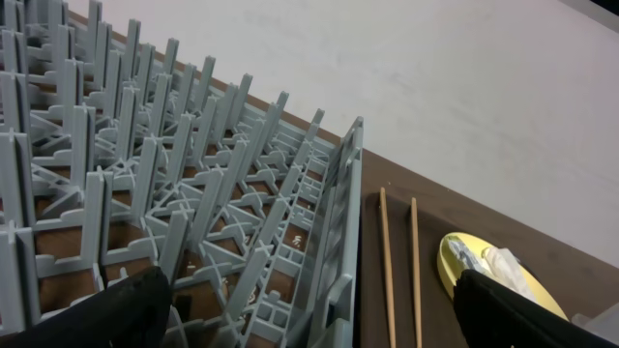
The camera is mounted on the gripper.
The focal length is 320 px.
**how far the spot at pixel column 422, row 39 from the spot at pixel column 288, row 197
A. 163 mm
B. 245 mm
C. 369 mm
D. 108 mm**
C

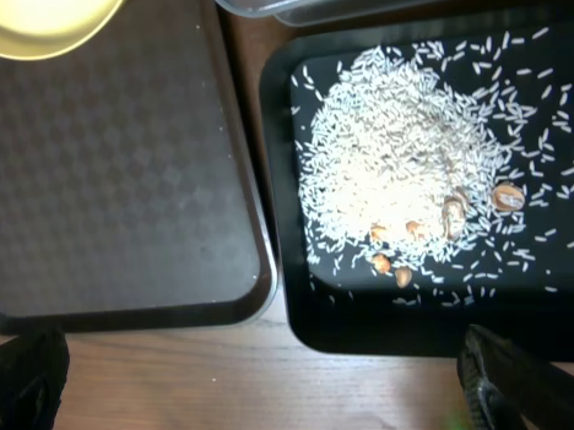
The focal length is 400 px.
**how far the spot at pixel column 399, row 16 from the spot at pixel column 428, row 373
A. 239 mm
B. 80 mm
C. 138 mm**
A

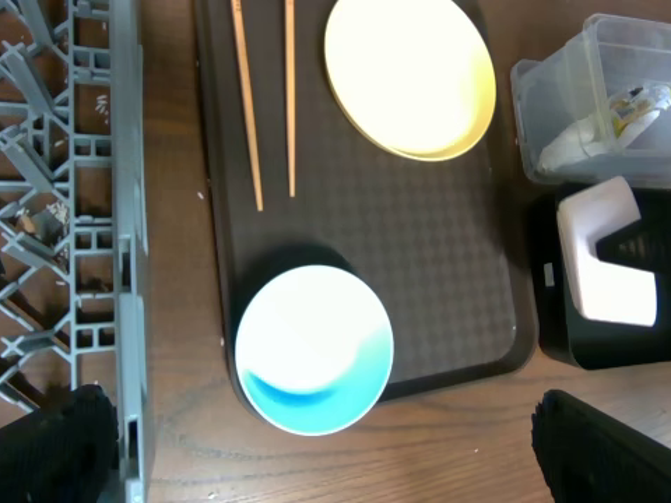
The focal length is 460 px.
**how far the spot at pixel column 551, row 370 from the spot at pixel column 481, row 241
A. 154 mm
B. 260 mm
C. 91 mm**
A

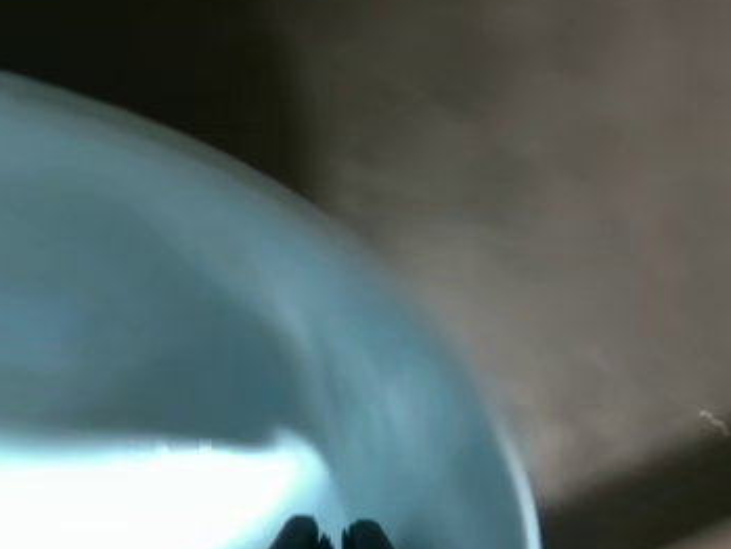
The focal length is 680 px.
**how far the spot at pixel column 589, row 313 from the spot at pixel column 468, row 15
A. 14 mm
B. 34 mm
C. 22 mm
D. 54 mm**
D

